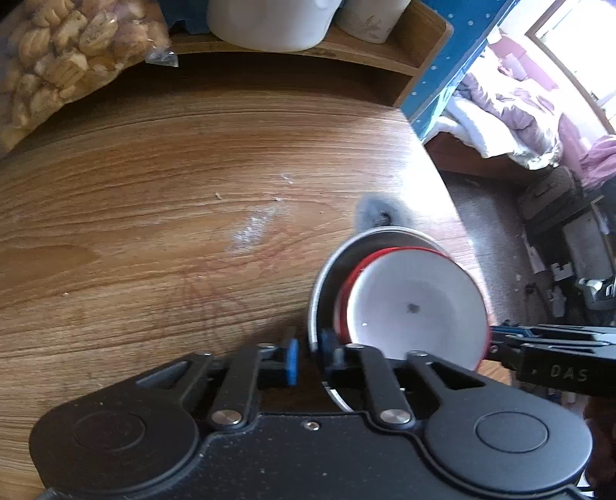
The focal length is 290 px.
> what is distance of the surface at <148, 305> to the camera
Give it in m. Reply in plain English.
I'd say 0.162 m.
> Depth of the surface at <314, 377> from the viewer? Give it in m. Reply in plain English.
Somewhere near 0.177 m.
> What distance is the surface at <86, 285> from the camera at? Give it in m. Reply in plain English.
Maybe 0.151 m.
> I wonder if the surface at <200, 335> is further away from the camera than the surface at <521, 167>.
no
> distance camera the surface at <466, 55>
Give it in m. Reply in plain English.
I'd say 0.291 m.
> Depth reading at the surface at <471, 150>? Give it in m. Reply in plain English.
About 1.029 m from the camera.
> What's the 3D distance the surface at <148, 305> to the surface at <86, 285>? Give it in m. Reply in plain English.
Close to 0.051 m.
